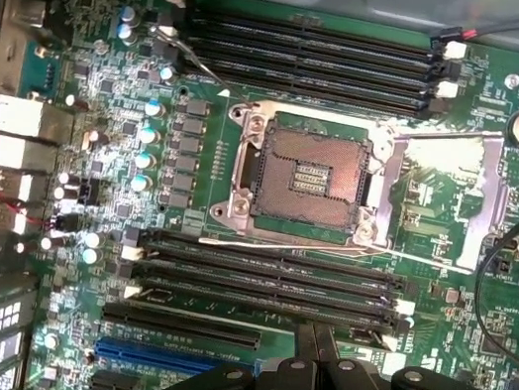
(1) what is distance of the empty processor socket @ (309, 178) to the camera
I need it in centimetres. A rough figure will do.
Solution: 22 centimetres.
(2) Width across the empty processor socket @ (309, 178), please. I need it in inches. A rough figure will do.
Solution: 2 inches.
